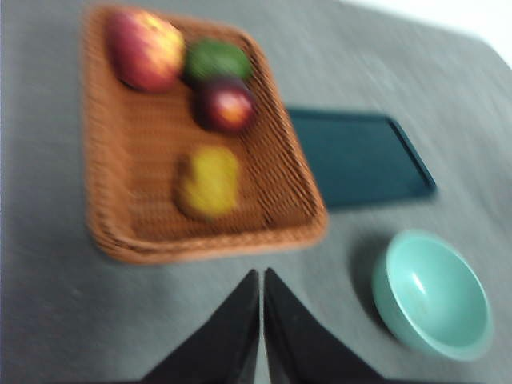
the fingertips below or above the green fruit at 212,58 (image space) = below
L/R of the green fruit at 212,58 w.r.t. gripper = left
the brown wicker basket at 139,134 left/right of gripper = left
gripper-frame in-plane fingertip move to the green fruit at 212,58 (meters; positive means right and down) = (-0.055, -0.069)
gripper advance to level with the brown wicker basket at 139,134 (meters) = 0.258
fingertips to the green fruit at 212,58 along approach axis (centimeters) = 31.8
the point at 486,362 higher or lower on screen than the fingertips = lower
